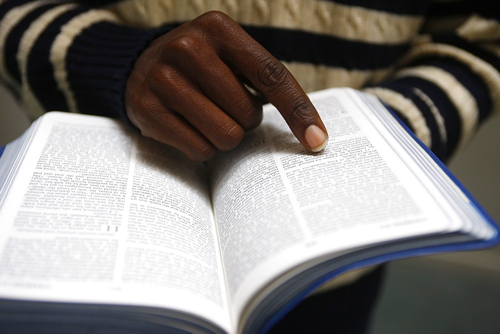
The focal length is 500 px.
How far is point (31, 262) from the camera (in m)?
0.27
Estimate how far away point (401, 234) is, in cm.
26.7
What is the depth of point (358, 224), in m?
0.28
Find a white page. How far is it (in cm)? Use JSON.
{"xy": [316, 196], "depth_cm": 29.7}
